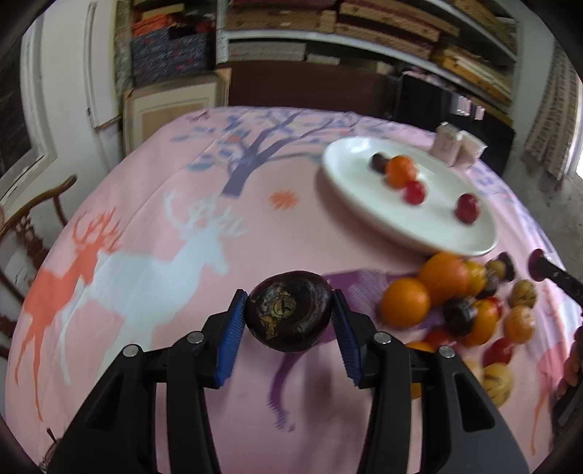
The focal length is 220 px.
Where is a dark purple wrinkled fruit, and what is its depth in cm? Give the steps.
Location: (290, 314)
Edges: (244, 311), (331, 311)
Size in pixels = 331 - 244 = 87 px
Real size ≈ 4.4 cm
Depth = focal length * real size / size in pixels = 220 * 4.4 / 87 = 11.1 cm
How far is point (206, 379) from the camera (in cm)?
6.1
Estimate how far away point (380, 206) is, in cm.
23.8
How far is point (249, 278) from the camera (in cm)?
17.0
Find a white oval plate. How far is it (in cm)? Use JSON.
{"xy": [364, 204], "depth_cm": 18.4}
